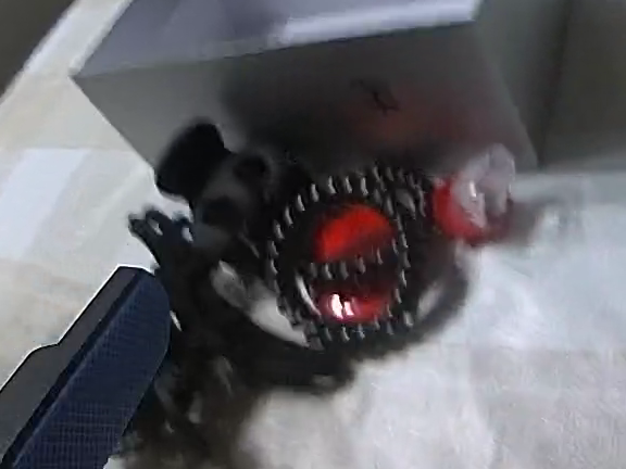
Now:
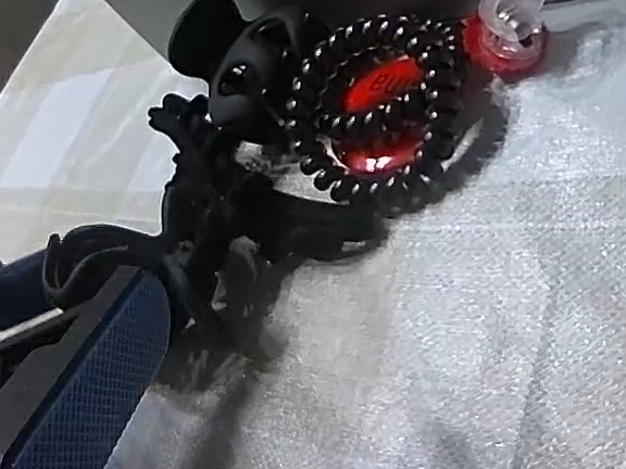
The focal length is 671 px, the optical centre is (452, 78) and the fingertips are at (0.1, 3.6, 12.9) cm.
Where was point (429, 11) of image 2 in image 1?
[403, 164]
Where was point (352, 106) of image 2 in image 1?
[327, 254]
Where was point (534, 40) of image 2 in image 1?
[499, 218]
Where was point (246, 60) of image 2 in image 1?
[229, 195]
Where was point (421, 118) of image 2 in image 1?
[390, 277]
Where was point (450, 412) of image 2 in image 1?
out of view
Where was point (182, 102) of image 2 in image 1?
[164, 219]
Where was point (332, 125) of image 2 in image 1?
[307, 271]
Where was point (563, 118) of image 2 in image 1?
[518, 289]
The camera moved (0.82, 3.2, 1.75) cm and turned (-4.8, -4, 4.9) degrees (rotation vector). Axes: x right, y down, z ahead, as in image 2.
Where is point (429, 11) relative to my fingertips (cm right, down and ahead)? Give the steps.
In image 1: (403, 164)
Lens distortion: small
Corrected for the turn = (403, 164) rotated by (4.8, 4, -4.9) degrees = (455, 109)
Disparity in y = 109 - 11 = 98 px
Pixels from centre = 109 - 78 = 31 px
Depth = (focal length × move down - pixels from centre × move ahead) / disparity = (671 × 3.2 - 31 × 1.75) / 98 = (2147.2 - 54.25) / 98 = 2092.95 / 98 = 21.4 cm
Right of the camera = (x - centre x) × depth / focal length = (429 - 452) × 21.4 / 671 = -0.7 cm
Down from the camera = (y - centre y) × depth / focal length = (11 - 78) × 21.4 / 671 = -2.1 cm
From the fingertips = (right, down, depth) - fingertips = (-0.7, -2.1, 21.4) - (0.1, 3.6, 12.9) = (-0.8, -5.7, 8.5) cm
Between the fingers? no
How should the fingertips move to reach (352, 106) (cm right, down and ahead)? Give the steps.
In image 1: (327, 254)
Lens distortion: small
Corrected for the turn = (327, 254) rotated by (4.8, 4, -4.9) degrees = (389, 201)
Disparity in y = 201 - 106 = 95 px
Pixels from centre = 201 - 78 = 123 px
Depth = (focal length × move down - pixels from centre × move ahead) / disparity = (671 × 3.2 - 123 × 1.75) / 95 = (2147.2 - 215.25) / 95 = 1931.95 / 95 = 20.3 cm
Right of the camera = (x - centre x) × depth / focal length = (352 - 452) × 20.3 / 671 = -3.0 cm
Down from the camera = (y - centre y) × depth / focal length = (106 - 78) × 20.3 / 671 = 0.8 cm
From the fingertips = (right, down, depth) - fingertips = (-3.0, 0.8, 20.3) - (0.1, 3.6, 12.9) = (-3.1, -2.8, 7.4) cm
Between the fingers? no
